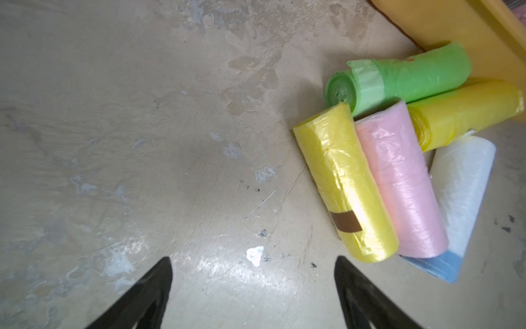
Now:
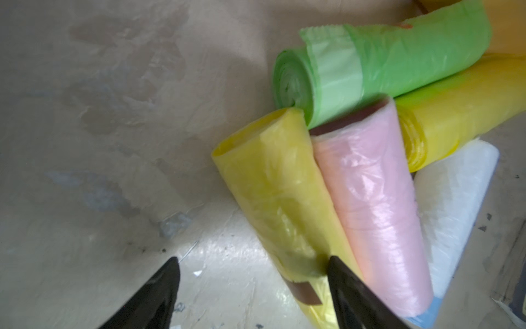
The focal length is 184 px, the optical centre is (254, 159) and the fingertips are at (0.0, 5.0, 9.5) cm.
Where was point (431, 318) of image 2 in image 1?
[454, 273]
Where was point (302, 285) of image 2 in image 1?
[348, 214]
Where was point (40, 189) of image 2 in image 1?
[204, 141]
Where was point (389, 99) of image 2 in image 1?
[401, 100]
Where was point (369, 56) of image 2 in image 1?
[387, 75]
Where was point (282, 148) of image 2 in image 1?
[338, 121]
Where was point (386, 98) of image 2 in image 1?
[399, 99]
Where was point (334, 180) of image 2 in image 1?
[369, 149]
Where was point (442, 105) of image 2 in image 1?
[439, 107]
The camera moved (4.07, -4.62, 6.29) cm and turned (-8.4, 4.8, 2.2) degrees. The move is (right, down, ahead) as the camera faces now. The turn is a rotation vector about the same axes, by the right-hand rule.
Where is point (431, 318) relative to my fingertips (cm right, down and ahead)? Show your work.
Same point in image 1: (454, 273)
Lens distortion: small
Without the rotation = (454, 273) rotated by (8.4, -4.8, -2.2) degrees = (415, 225)
Shift in y = 225 − 318 = -93 px
Pixels from centre = 225 − 159 = 66 px
Depth = (focal length × move down − pixels from centre × move ahead) ÷ shift = (184 × (-4.62) − 66 × 6.29) ÷ (-93) = (-850.08 − 415.14) ÷ (-93) = -1265.22 ÷ (-93) = 13.6 cm
Right of the camera ≈ 13.2 cm
Down from the camera ≈ 11.0 cm
Offset = (right, down, depth) − fingertips = (13.2, 11.0, 13.6) − (0.0, 5.0, 9.5) = (13.2, 6.0, 4.1) cm
Is that point where the fingertips would close? no
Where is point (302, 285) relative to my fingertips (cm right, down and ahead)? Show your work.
Same point in image 1: (348, 214)
Lens distortion: small
Without the rotation = (348, 214) rotated by (8.4, -4.8, -2.2) degrees = (328, 181)
Shift in y = 181 − 285 = -104 px
Pixels from centre = 181 − 159 = 22 px
Depth = (focal length × move down − pixels from centre × move ahead) ÷ shift = (184 × (-4.62) − 22 × 6.29) ÷ (-104) = (-850.08 − 138.38) ÷ (-104) = -988.46 ÷ (-104) = 9.5 cm
Right of the camera ≈ 2.5 cm
Down from the camera ≈ 6.1 cm
Offset = (right, down, depth) − fingertips = (2.5, 6.1, 9.5) − (0.0, 5.0, 9.5) = (2.5, 1.1, 0.0) cm
Is that point where the fingertips would close? maybe
